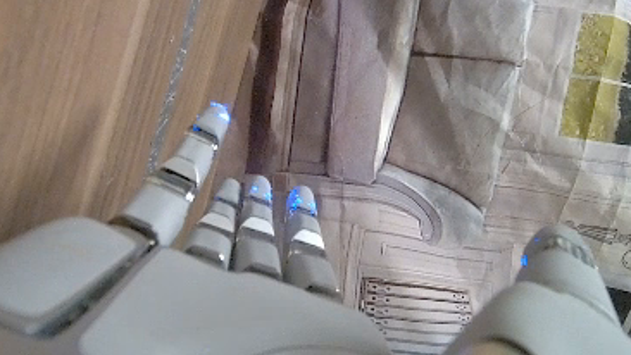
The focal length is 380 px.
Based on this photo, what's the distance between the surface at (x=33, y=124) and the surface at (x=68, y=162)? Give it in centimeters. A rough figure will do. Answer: ~3 cm
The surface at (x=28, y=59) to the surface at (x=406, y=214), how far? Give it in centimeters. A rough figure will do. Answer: ~48 cm
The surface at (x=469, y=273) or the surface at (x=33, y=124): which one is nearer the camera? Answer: the surface at (x=33, y=124)
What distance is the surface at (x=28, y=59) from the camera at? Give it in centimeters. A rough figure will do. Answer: ~14 cm
